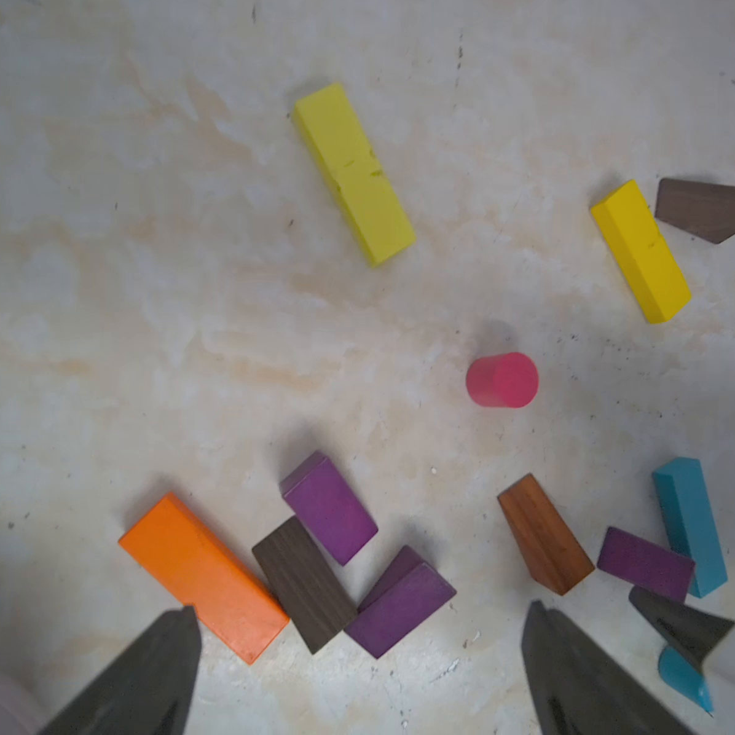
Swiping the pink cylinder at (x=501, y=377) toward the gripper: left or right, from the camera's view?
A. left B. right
A

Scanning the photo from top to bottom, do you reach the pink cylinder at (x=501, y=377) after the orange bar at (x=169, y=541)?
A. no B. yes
A

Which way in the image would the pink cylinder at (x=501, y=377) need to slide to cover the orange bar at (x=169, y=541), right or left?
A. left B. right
A

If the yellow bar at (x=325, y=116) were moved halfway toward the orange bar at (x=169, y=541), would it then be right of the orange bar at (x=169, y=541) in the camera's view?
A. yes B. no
A

